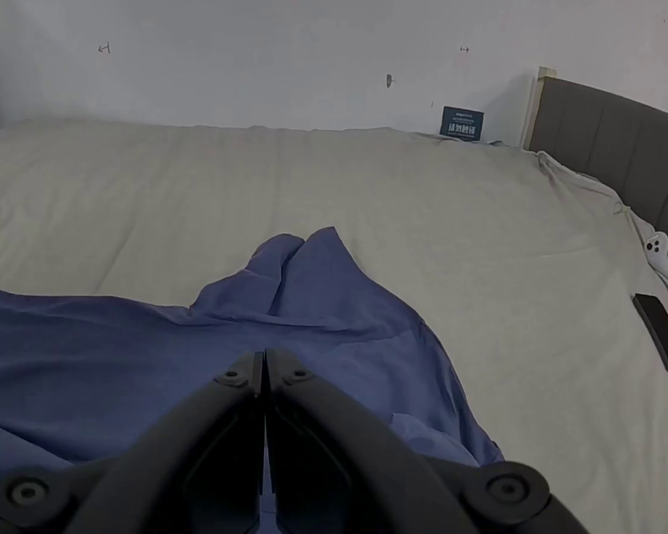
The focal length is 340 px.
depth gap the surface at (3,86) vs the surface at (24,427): 55.3 cm
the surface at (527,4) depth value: 87.5 cm
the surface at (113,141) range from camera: 68.3 cm
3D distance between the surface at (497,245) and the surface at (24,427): 60.8 cm
